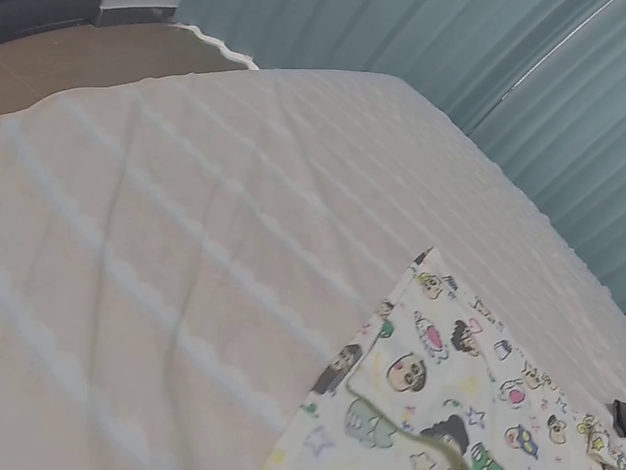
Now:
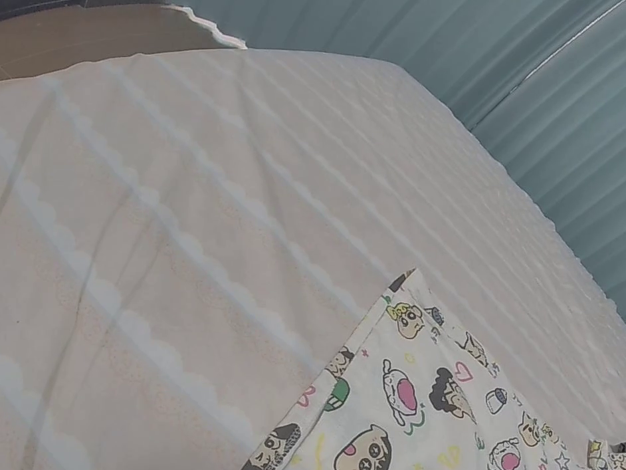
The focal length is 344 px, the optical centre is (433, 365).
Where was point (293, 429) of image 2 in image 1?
[358, 348]
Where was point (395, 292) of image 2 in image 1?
[418, 264]
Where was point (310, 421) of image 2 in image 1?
[368, 344]
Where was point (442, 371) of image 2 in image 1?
[459, 323]
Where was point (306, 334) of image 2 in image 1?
[359, 288]
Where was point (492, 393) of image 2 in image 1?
[499, 344]
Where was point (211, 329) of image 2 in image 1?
[294, 279]
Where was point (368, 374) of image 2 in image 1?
[405, 319]
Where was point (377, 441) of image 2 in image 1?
[416, 363]
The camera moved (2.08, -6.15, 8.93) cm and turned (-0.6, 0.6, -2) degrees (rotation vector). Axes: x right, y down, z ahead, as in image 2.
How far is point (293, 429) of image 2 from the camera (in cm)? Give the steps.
Same point in image 1: (358, 348)
Lens distortion: too large to triangulate
Depth by eye: about 21.0 cm
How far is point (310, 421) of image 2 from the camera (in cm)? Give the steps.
Same point in image 1: (368, 344)
Lens distortion: small
Without the rotation = (368, 344) rotated by (0.6, -0.6, 2) degrees = (365, 338)
Disparity in y = 338 - 421 = -83 px
Pixels from centre = 338 - 365 = -27 px
Depth = (focal length * move down - pixels from centre * move ahead) / disparity = (344 * (-6.15) - (-27) * 8.93) / (-83) = (-2115.6 - (-241.11)) / (-83) = -1874.49 / (-83) = 22.6 cm
